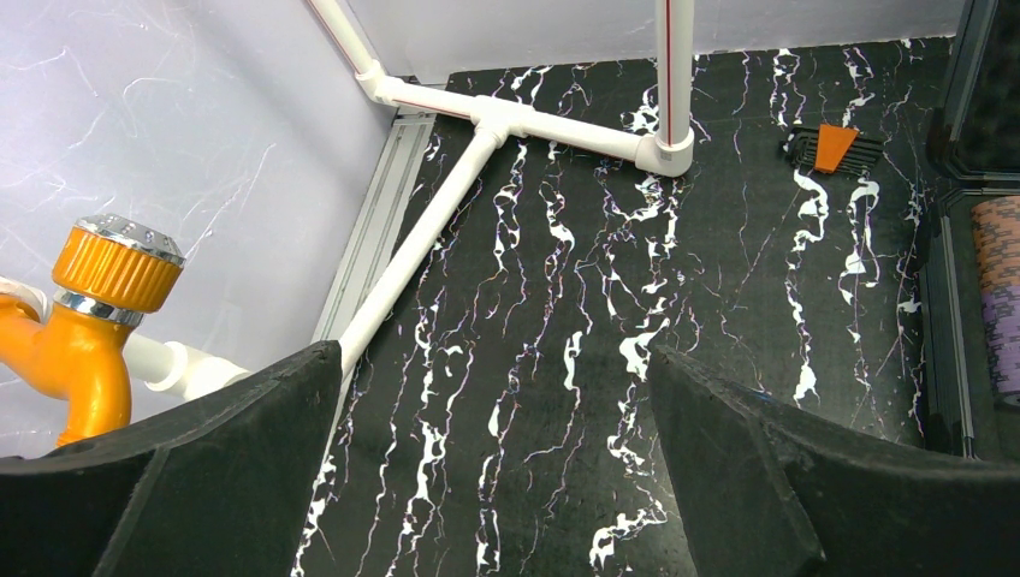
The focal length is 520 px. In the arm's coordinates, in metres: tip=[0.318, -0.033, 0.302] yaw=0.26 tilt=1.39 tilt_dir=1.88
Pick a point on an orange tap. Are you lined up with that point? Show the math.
Orange tap: at (122, 261)
Where the gripper would land if lowered vertically: (591, 493)
Gap right in the picture ≈ -0.134 m
Gap up in the picture ≈ 0.043 m
Picture right, in the arm's axes = (cos(yaw), sin(yaw)) = (cos(0.26), sin(0.26)) = (0.966, 0.257)
Picture up, in the arm's axes = (-sin(yaw), cos(yaw)) = (-0.257, 0.966)
Move = gap right × picture right + gap up × picture up = -0.134 × (0.966, 0.257) + 0.043 × (-0.257, 0.966) = (-0.140, 0.007) m
New position = tip + move = (0.318, -0.033) + (-0.140, 0.007) = (0.178, -0.026) m
Distance to move = √((-0.140)² + 0.007²) = 0.140 m
Lined up (within 0.02 m)? 0.140 ≥ 0.02, so no
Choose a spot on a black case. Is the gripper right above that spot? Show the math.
Black case: at (972, 427)
Where the gripper would land if lowered vertically: (591, 493)
Gap right in the picture ≈ 0.231 m
Gap up in the picture ≈ 0.022 m
Picture right, in the arm's axes = (cos(yaw), sin(yaw)) = (cos(0.26), sin(0.26)) = (0.966, 0.257)
Picture up, in the arm's axes = (-sin(yaw), cos(yaw)) = (-0.257, 0.966)
Move = gap right × picture right + gap up × picture up = 0.231 × (0.966, 0.257) + 0.022 × (-0.257, 0.966) = (0.217, 0.081) m
New position = tip + move = (0.318, -0.033) + (0.217, 0.081) = (0.535, 0.048) m
Distance to move = √(0.217² + 0.081²) = 0.232 m
Lined up (within 0.02 m)? 0.232 ≥ 0.02, so no
